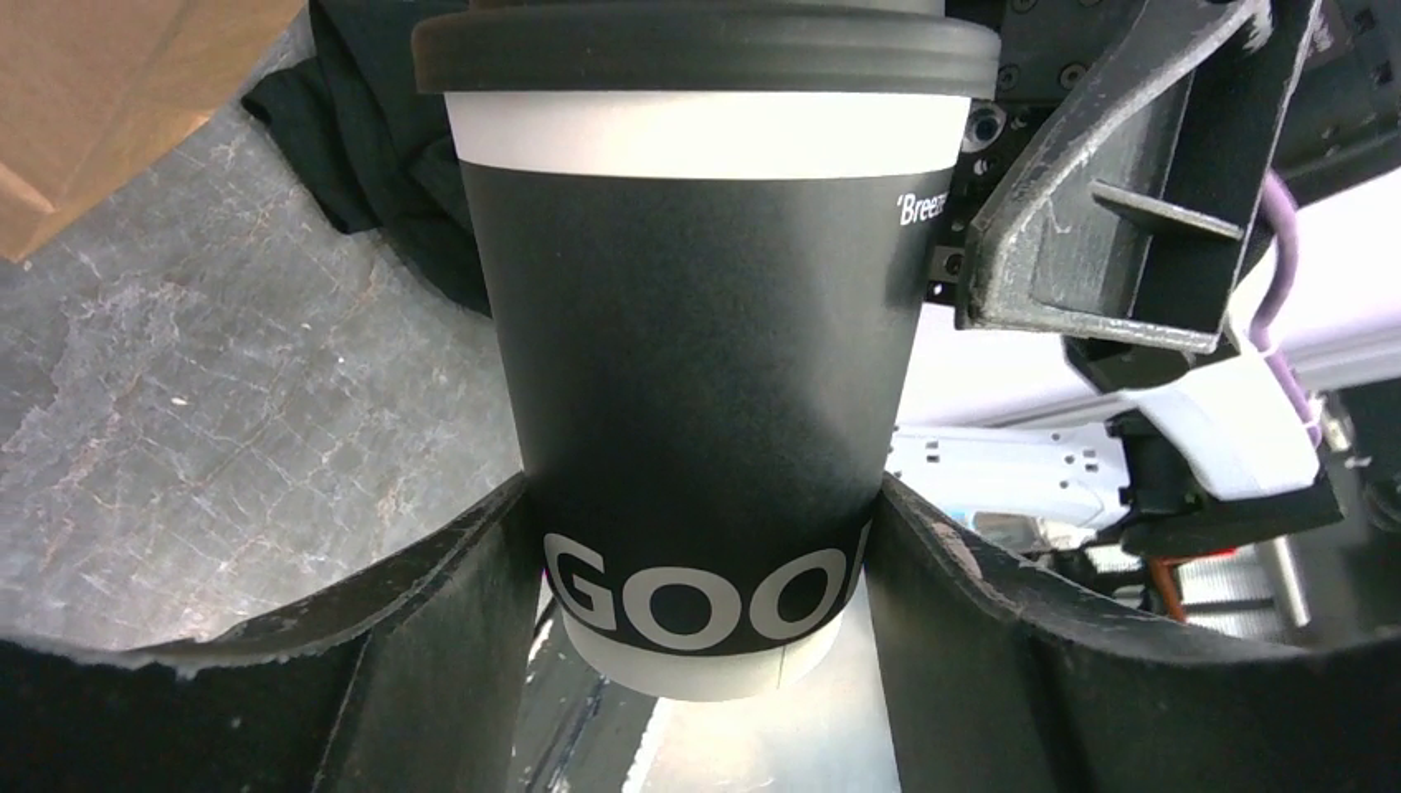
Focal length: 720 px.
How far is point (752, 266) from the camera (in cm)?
8.7
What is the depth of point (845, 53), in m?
0.076
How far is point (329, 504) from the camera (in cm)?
36.4
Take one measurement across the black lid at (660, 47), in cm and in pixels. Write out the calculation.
Physical size ~ 7.2 cm
Edges: (413, 45), (998, 50)
Size in the image = sqrt((998 - 413)**2 + (50 - 45)**2) = 585 px
